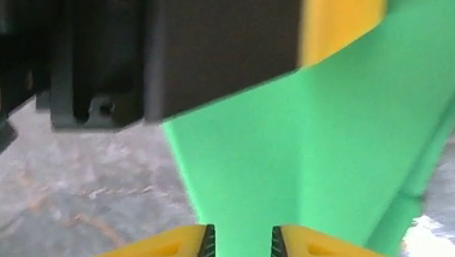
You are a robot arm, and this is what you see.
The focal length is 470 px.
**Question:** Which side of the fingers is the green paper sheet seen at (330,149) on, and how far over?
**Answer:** The arm's lateral step to align the jaws with the green paper sheet seen at (330,149) is 2.7 centimeters right.

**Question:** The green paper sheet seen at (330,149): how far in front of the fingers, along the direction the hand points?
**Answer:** Moving straight along its axis, the tool tip reaches the level of the green paper sheet seen at (330,149) after 5.3 centimeters.

